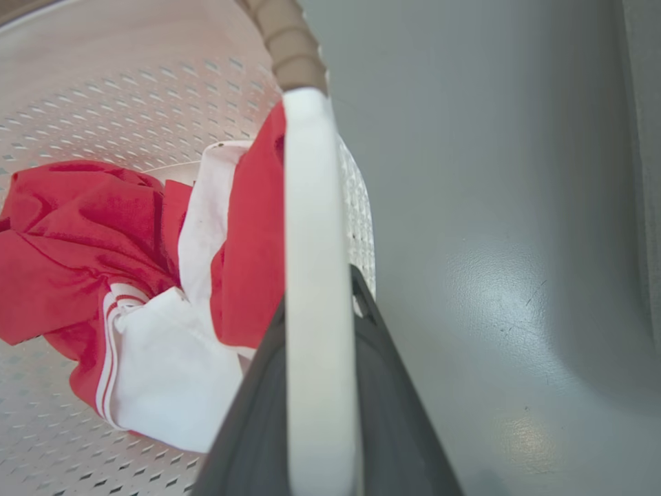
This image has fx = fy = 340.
Tell me the distance between the camera and the surface at <66, 205>. Roughly is fine.
Answer: 19 cm or so.
Find the distance between the surface at <60, 201> and the camera. Roughly is fine.
Answer: That's 19 cm.
Estimate how far the surface at <194, 362> lies from the surface at <60, 201> in the physical scene. Roughly is fine.
Answer: It comes to 13 cm.
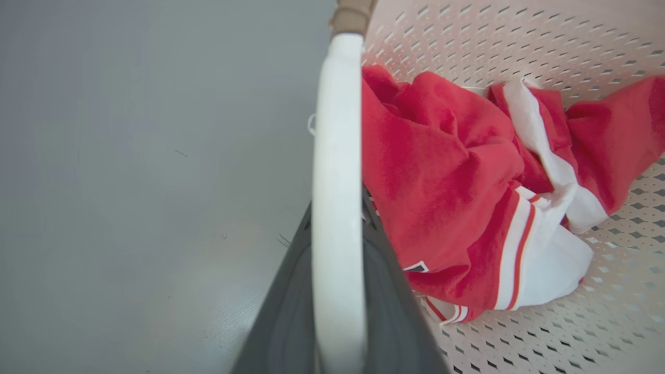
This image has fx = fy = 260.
Tell me the distance between the camera and the surface at <234, 18>. Roughly is fine.
Answer: 38 cm or so.
Find the distance between the surface at <242, 18> and the camera. Roughly is fine.
Answer: That's 38 cm.
Estimate how far the surface at <234, 18> lies from the surface at <240, 209> in the physical scene. Roughly is fine.
Answer: It comes to 29 cm.
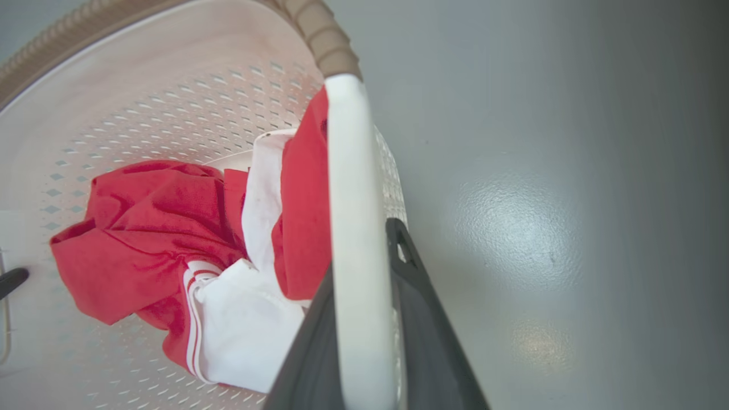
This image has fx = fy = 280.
Tell me the distance between the camera and the surface at <565, 82>. Roughly is fine.
Answer: 22 cm or so.
Find the distance between the surface at <516, 83> and the camera. Roughly is fine.
Answer: That's 23 cm.
Estimate how far the surface at <73, 163> lies from the surface at <517, 36> in the physical scene. Roughly is fine.
Answer: It comes to 35 cm.
